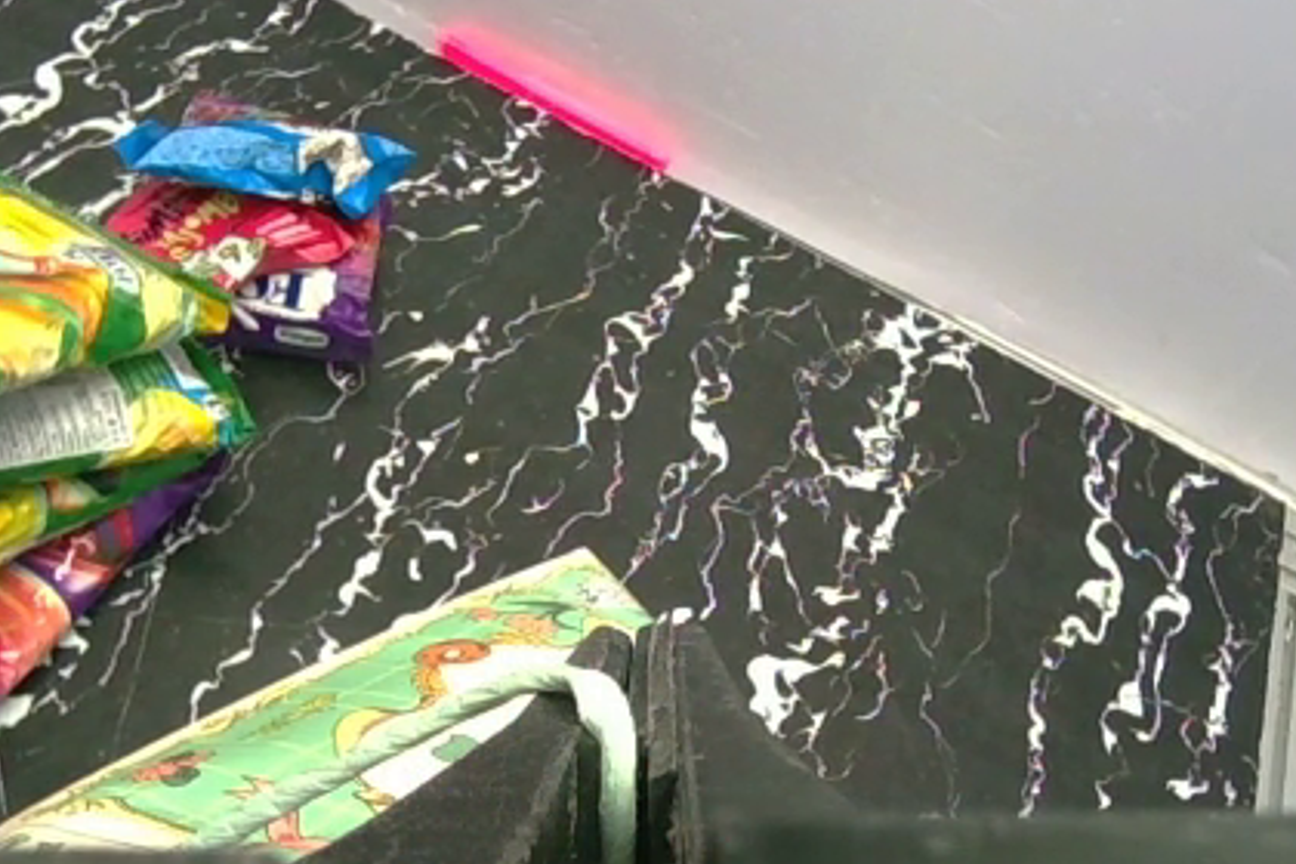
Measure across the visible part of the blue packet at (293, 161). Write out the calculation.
Physical span ≈ 11.4 cm
Opposite edges: (137, 128), (394, 183)
Span in the image = √((394 − 137)² + (183 − 128)²) = 263 px
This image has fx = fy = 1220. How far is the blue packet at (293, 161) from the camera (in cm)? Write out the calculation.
Distance = focal length × physical span / span in the image = 1220 × 11.4 / 263 = 52.9 cm
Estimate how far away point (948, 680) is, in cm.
56.5
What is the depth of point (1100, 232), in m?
0.681
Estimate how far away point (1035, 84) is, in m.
0.641
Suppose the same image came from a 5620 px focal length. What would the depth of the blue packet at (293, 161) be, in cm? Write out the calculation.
Distance = focal length × physical span / span in the image = 5620 × 11.4 / 263 = 243.6 cm
